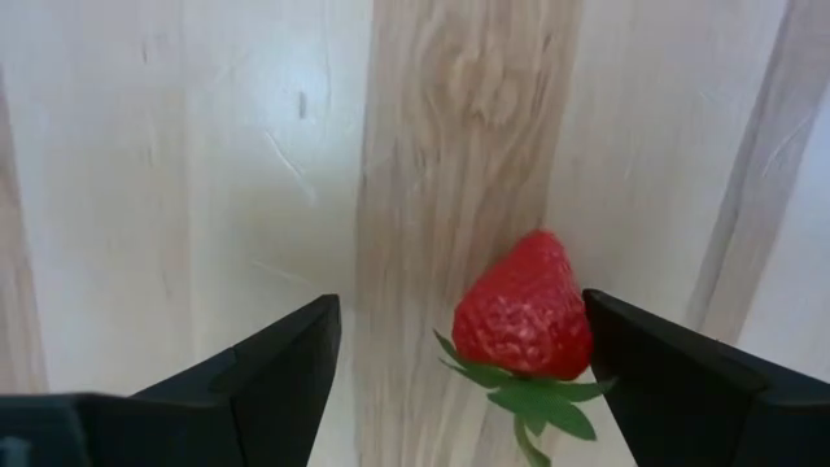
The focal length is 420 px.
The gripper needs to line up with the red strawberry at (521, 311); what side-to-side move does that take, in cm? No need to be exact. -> 1cm right, approximately.
